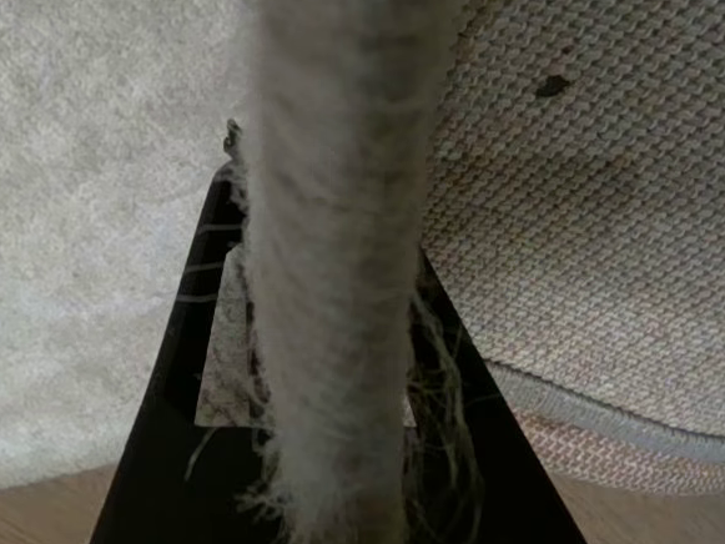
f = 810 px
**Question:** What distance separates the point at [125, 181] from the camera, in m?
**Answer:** The point at [125, 181] sits about 0.295 m away.

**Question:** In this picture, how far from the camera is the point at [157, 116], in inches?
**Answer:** 10.7 in, roughly.

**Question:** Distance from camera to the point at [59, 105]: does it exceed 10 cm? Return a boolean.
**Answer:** True

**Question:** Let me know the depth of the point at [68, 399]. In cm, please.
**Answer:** The point at [68, 399] sits about 43.0 cm away.

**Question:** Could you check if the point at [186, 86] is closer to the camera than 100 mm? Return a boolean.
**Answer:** False

